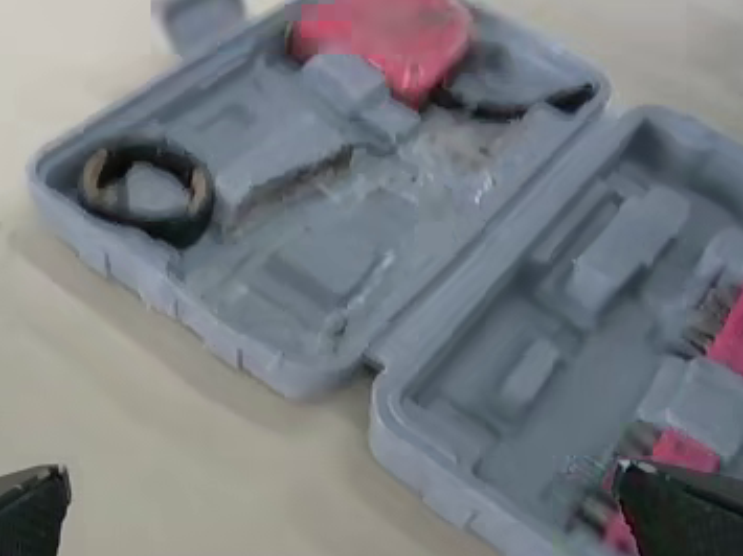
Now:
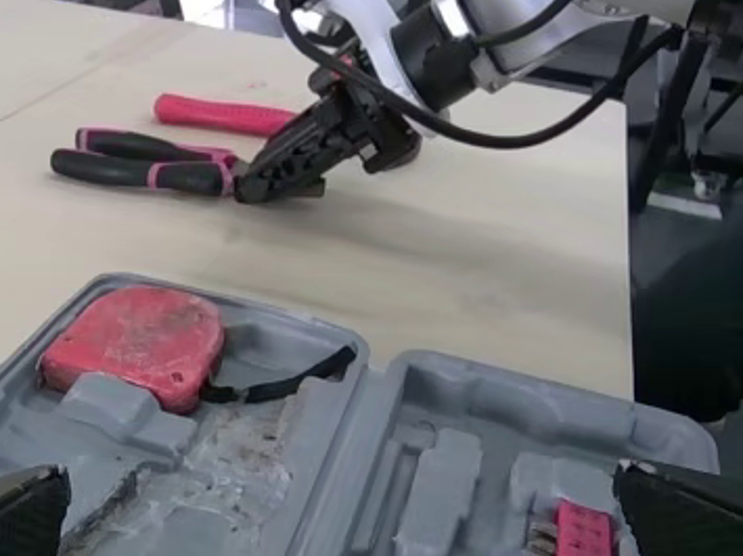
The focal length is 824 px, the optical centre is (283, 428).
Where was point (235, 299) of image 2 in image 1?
[492, 13]
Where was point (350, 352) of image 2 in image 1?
[590, 91]
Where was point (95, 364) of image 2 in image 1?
[341, 41]
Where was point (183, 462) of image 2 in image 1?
[397, 151]
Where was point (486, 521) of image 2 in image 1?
[666, 281]
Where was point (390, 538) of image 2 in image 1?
[569, 261]
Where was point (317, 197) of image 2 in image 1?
out of view
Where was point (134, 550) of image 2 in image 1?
[335, 211]
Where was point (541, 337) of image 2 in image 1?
out of view
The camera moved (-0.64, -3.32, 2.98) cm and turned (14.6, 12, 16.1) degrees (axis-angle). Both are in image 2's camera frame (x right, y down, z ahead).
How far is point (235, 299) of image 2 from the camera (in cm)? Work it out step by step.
Match in image 1: (492, 13)
Lens distortion: too large to triangulate
Depth by eye ≈ 33.5 cm
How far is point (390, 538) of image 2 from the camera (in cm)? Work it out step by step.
Match in image 1: (569, 261)
Lens distortion: small
Without the rotation = (569, 261) rotated by (-14.6, -12, -16.1) degrees = (358, 430)
Shift in y = 430 - 538 = -108 px
Pixels from centre = 430 - 428 = 2 px
Depth = (focal length · move down - pixels from centre · move ahead) / shift = (824 · (-3.32) - 2 · 2.98) / (-108) = (-2735.68 - 5.96) / (-108) = -2741.64 / (-108) = 25.4 cm
